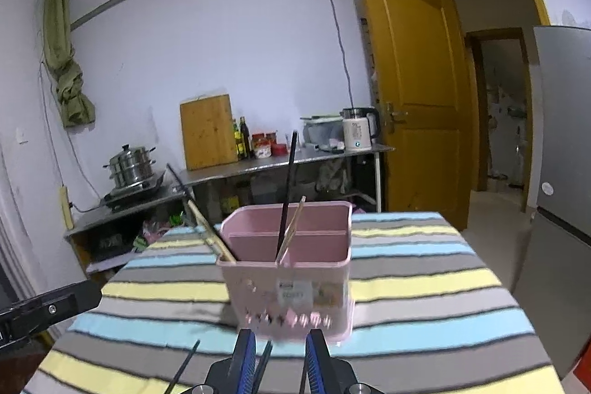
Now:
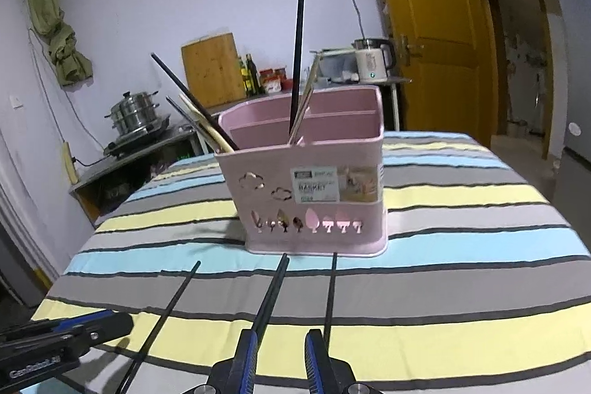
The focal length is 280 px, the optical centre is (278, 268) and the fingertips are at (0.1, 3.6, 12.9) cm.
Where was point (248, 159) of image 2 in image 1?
[244, 270]
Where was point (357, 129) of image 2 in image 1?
[331, 249]
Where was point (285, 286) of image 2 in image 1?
[269, 367]
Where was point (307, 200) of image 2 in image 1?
[288, 303]
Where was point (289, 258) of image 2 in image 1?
[273, 345]
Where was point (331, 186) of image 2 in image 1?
[307, 294]
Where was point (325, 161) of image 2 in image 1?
[303, 278]
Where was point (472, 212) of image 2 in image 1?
[427, 302]
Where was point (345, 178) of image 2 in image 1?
[317, 290]
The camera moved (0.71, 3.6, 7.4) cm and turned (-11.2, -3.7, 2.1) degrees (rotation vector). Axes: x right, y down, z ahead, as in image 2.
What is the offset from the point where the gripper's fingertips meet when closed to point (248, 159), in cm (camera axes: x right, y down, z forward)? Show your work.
Same point in image 1: (244, 270)
Lens distortion: too large to triangulate
Depth by eye ≈ 22.0 cm
Right of the camera ≈ -2.5 cm
Down from the camera ≈ -9.0 cm
From the fingertips = (right, down, depth) − fingertips = (-2.5, -9.0, 22.0) − (0.1, 3.6, 12.9) = (-2.6, -12.6, 9.1) cm
Is that point where the fingertips would close? no
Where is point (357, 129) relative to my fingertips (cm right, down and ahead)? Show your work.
Same point in image 1: (331, 249)
Lens distortion: too large to triangulate
Depth by eye ≈ 21.3 cm
Right of the camera ≈ 6.9 cm
Down from the camera ≈ -12.0 cm
From the fingertips = (right, down, depth) − fingertips = (6.9, -12.0, 21.3) − (0.1, 3.6, 12.9) = (6.8, -15.6, 8.4) cm
Is that point where the fingertips would close? no
